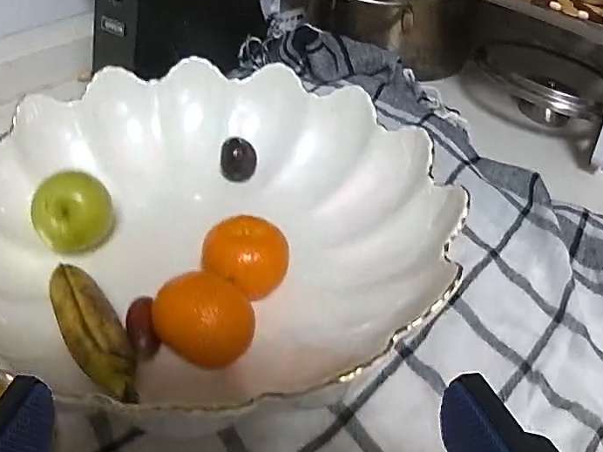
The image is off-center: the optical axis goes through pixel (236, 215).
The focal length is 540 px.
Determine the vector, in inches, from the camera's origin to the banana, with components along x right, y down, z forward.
(-2.7, 1.7, 9.0)

